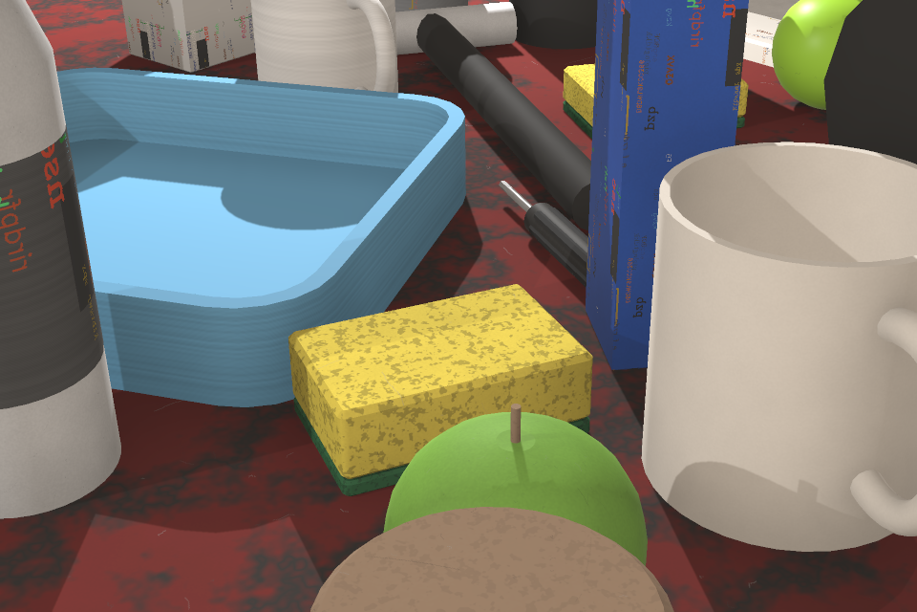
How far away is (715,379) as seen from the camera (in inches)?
14.08

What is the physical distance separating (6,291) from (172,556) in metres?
0.092

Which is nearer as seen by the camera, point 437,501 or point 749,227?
point 437,501

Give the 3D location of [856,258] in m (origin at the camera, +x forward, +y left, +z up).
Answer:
(0.412, -0.131, 0.016)

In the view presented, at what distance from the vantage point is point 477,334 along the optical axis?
42.4 centimetres

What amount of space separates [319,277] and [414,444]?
8.0 centimetres

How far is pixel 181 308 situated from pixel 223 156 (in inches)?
9.21

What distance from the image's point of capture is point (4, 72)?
33.5 centimetres

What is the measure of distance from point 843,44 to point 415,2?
44.9cm

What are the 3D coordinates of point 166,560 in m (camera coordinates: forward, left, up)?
(0.372, 0.087, -0.076)

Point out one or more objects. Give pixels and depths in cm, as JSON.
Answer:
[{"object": "tray", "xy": [248, 218], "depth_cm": 58.0}, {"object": "sponge", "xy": [430, 378], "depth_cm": 40.0}]

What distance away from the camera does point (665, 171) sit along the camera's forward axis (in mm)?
427

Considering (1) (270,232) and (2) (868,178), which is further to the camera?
(1) (270,232)

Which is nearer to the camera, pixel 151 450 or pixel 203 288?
pixel 151 450

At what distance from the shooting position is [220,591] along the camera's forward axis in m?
0.360

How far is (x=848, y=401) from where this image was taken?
1.136ft

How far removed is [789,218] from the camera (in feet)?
1.361

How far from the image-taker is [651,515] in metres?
0.388
